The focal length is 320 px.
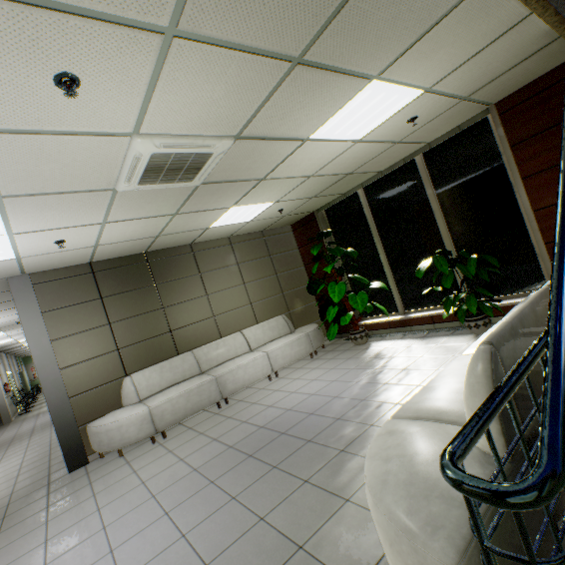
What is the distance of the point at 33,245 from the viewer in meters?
4.08

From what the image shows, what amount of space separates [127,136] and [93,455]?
517 centimetres

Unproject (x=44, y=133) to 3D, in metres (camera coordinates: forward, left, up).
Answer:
(2.24, 1.71, 1.07)

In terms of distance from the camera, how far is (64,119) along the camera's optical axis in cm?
217

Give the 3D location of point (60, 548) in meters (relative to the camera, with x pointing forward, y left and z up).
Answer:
(2.98, 2.16, -2.58)

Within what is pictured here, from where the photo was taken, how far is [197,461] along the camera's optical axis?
154 inches

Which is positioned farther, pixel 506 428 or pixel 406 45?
pixel 406 45

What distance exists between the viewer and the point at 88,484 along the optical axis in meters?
4.26

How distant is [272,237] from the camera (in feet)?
27.4

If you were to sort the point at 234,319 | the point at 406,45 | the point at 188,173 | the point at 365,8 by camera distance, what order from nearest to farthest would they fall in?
the point at 365,8
the point at 406,45
the point at 188,173
the point at 234,319

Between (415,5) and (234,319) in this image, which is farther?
(234,319)

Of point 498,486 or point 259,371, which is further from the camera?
point 259,371

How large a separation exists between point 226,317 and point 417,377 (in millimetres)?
4173

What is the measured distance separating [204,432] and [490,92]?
20.5 ft

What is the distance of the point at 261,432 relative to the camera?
4.16 m

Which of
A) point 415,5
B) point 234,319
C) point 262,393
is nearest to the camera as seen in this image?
point 415,5

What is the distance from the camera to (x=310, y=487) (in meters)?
2.74

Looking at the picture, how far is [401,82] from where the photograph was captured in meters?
3.33

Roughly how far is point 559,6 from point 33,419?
16.8 meters

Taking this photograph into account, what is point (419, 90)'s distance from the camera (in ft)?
11.9

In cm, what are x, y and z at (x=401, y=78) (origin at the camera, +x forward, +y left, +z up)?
(322, -117, 201)

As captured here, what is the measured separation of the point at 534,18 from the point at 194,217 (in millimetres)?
4546

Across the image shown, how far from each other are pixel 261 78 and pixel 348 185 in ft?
14.7
